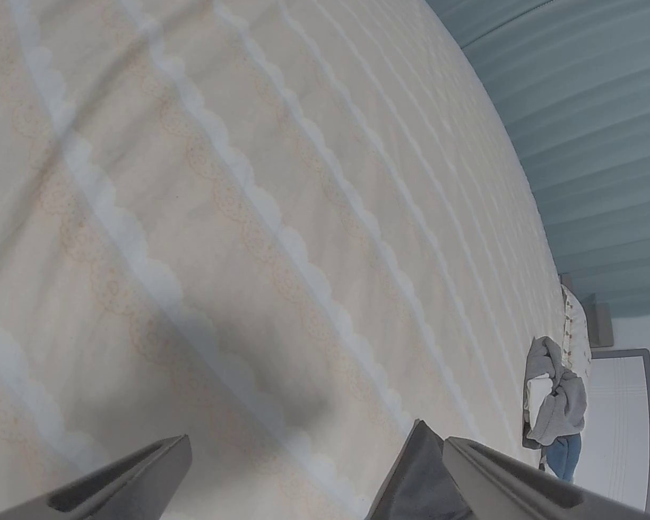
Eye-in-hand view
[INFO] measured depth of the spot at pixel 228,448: 11 centimeters
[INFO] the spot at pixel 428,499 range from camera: 18 centimeters
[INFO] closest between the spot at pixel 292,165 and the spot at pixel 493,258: the spot at pixel 292,165
